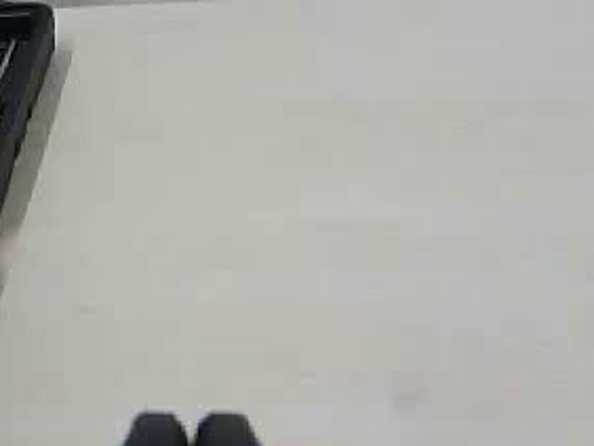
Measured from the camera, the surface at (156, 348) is 37 cm away.
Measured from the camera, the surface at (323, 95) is 52 cm away.
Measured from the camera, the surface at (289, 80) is 54 cm away.
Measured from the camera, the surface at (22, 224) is 44 cm away.
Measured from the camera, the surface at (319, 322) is 38 cm away.
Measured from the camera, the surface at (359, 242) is 42 cm away.
